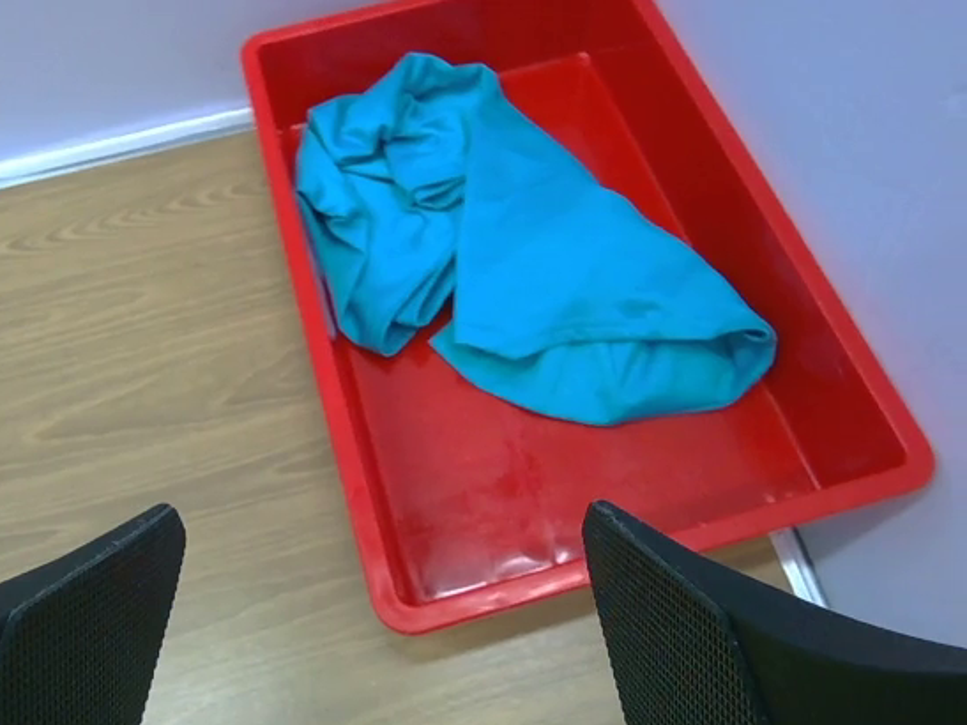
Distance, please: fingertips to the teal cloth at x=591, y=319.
32.6 centimetres

